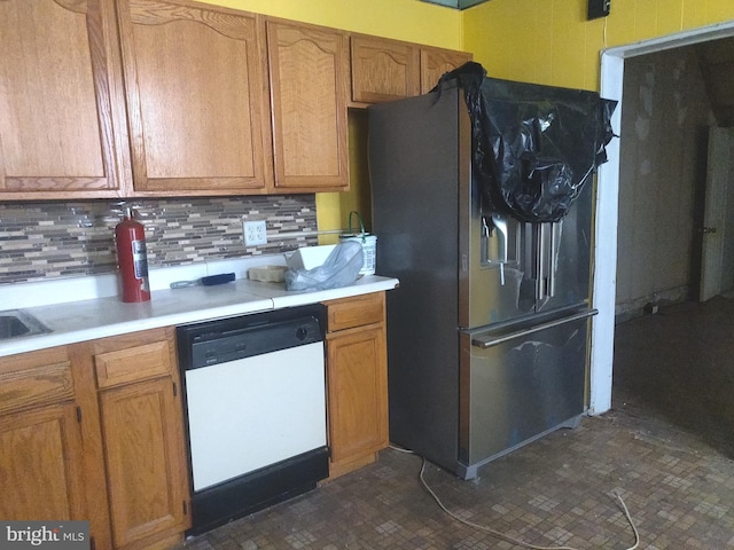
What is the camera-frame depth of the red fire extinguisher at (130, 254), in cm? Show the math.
Edge pixels: (127, 206), (136, 302)
Actual span across the line of sight ≈ 36.9 cm
Apparent span = √((136 - 127)² + (302 - 206)²) = 96 px
Focal length ≈ 540 px
Depth = focal length × actual span / apparent span = 540 × 36.9 / 96 = 207.6 cm
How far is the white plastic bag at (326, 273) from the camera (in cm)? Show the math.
Edge pixels: (285, 279), (363, 259)
Actual span across the line of sight ≈ 33.8 cm
Apparent span = √((363 - 285)² + (279 - 259)²) = 81 px
Depth = focal length × actual span / apparent span = 540 × 33.8 / 81 = 225.3 cm
